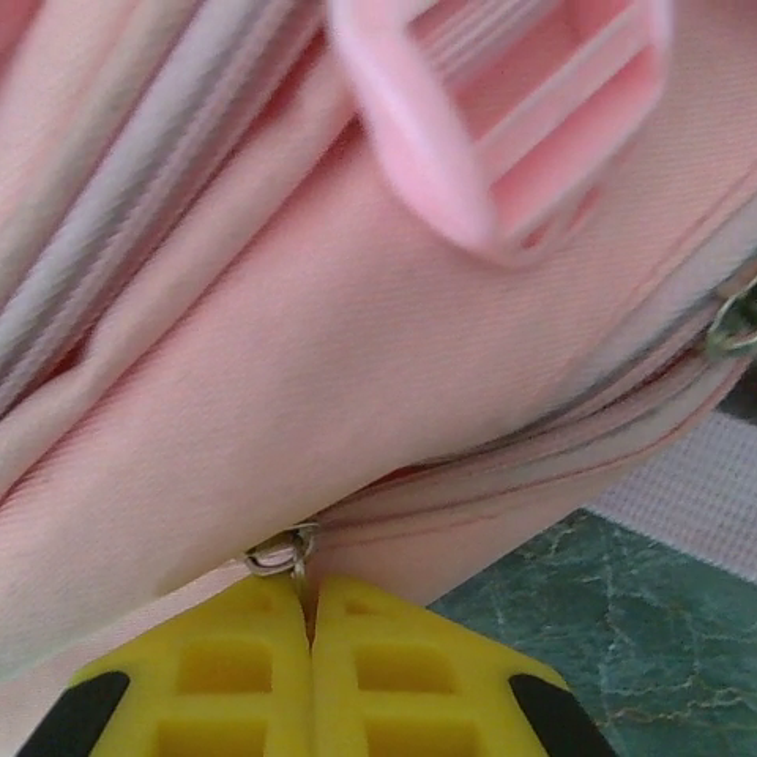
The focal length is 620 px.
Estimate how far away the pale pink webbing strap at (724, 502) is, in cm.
11.3
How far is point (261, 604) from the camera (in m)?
0.08
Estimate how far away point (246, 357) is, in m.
0.07
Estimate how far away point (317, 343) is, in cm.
7.0
